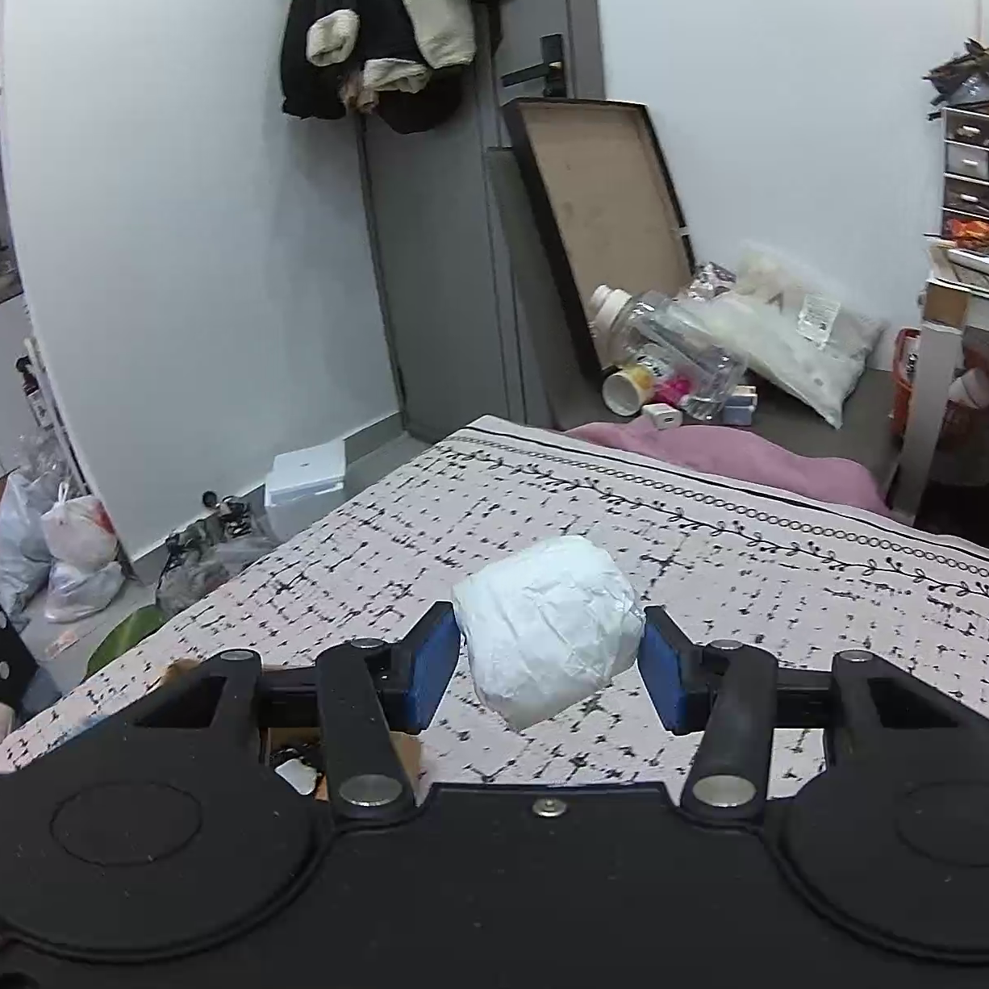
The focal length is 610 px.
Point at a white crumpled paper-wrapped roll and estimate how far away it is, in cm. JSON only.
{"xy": [548, 635], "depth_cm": 12.3}
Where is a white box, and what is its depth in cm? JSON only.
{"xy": [306, 473], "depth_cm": 136.5}
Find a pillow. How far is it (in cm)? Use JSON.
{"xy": [774, 327], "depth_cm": 83.5}
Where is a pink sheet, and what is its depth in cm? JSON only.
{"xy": [734, 457], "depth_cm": 64.9}
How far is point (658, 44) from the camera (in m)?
0.845
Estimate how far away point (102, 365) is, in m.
1.066
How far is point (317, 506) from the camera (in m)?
1.329
